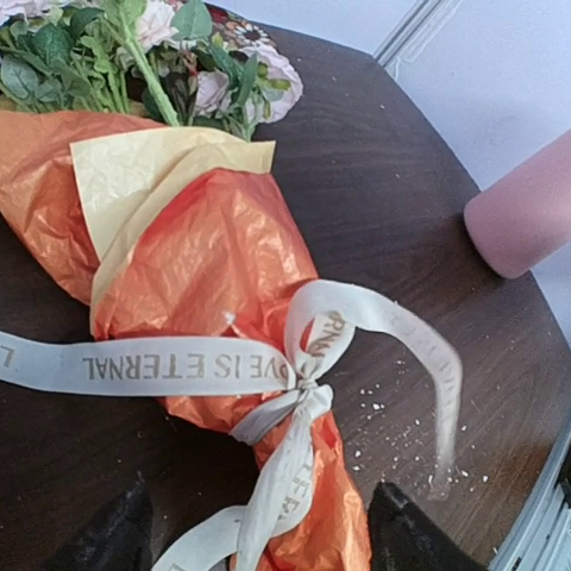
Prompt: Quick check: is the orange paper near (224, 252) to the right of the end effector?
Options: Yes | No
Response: No

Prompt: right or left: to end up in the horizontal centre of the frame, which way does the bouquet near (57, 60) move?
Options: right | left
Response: right

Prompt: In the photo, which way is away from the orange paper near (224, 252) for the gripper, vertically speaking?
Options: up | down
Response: down

